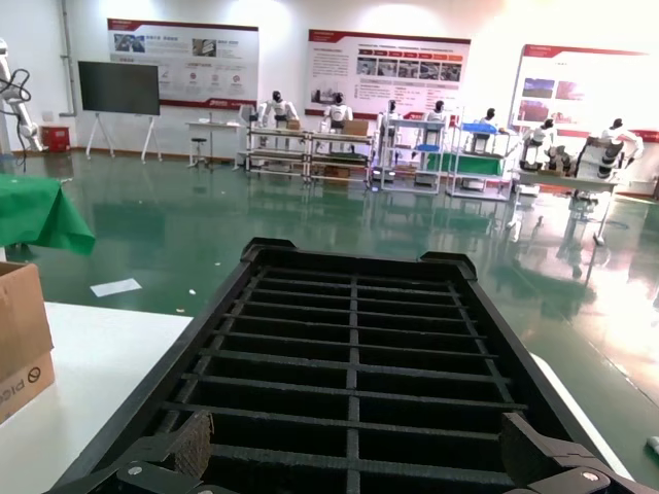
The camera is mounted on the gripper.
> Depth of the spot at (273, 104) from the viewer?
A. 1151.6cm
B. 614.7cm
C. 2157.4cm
B
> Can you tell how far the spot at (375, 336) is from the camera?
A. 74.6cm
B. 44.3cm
B
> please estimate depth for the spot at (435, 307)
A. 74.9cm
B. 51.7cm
B
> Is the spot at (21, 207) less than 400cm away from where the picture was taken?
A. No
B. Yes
B
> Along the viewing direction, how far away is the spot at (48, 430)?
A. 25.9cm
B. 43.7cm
B
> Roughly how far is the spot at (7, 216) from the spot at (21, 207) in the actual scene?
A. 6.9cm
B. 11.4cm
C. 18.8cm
A
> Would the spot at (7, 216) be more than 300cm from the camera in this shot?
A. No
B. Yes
A
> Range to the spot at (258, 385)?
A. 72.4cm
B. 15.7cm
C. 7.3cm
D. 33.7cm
D
